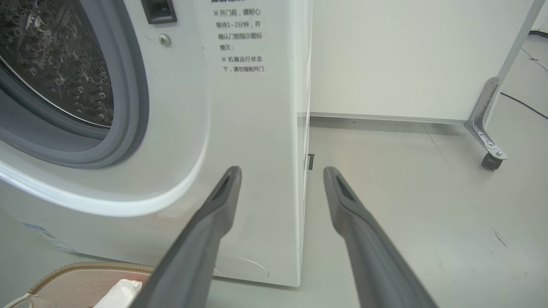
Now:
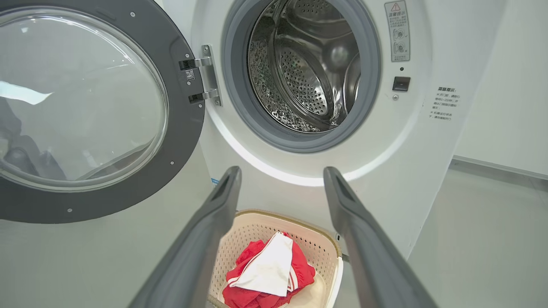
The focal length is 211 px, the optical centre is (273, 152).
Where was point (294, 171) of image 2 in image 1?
[110, 195]
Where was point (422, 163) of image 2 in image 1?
[255, 157]
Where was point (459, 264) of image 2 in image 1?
hidden
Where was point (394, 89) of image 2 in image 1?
[152, 21]
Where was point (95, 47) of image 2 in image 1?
out of view
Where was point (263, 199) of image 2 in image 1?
[97, 239]
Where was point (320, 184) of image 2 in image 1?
[146, 209]
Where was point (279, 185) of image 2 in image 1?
[99, 219]
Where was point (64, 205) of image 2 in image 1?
out of view
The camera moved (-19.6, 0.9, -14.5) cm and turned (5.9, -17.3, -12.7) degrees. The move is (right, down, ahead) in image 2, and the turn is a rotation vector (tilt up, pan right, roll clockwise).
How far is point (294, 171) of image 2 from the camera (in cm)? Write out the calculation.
Same point in image 1: (110, 195)
Lens distortion: small
With the camera's turn undone = (110, 195) rotated by (-5.9, 17.3, 12.7) degrees = (186, 184)
Disparity in x = 186 - 294 = -108 px
Pixels from centre = 186 - 273 = -87 px
Depth = (focal length * move right - pixels from centre * move ahead) / disparity = (211 * (-19.6) - (-87) * (-14.5)) / (-108) = (-4135.6 - 1261.5) / (-108) = -5397.1 / (-108) = 50.0 cm
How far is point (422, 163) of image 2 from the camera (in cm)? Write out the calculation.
Same point in image 1: (255, 157)
Lens distortion: small
With the camera's turn undone = (255, 157) rotated by (-5.9, 17.3, 12.7) degrees = (316, 182)
Disparity in x = 316 - 422 = -106 px
Pixels from centre = 316 - 273 = 43 px
Depth = (focal length * move right - pixels from centre * move ahead) / disparity = (211 * (-19.6) - 43 * (-14.5)) / (-106) = (-4135.6 - (-623.5)) / (-106) = -3512.1 / (-106) = 33.1 cm
